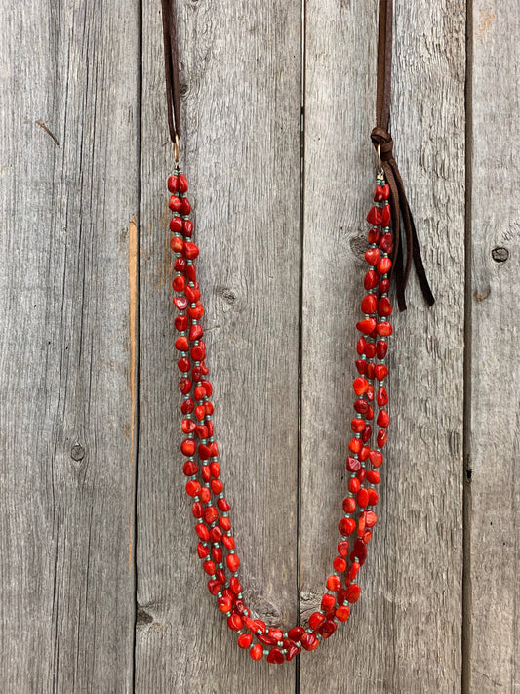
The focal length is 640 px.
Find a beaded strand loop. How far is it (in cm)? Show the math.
Pixel: (207, 447)
Opposite edges: (176, 162), (281, 662)
Size in the image = √((281 − 176)² + (662 − 162)²) = 511 px
Real size ≈ 37.0 cm
Depth = focal length × real size ÷ size in the image = 640 × 37.0 ÷ 511 = 46.3 cm
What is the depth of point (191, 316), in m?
0.462
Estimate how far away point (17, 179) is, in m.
0.488
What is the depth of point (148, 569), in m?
0.479
